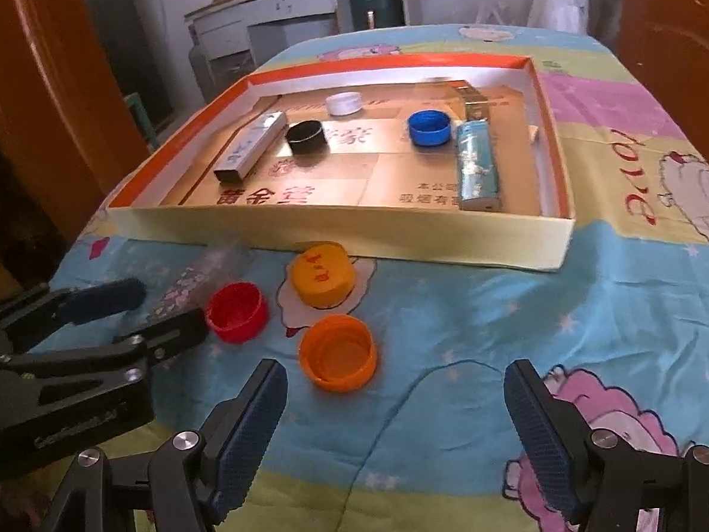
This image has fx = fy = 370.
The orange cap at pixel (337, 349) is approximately three centimetres in width.
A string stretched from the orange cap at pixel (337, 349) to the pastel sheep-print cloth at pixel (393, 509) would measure seven centimetres.
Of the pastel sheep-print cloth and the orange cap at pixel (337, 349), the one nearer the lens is the pastel sheep-print cloth.
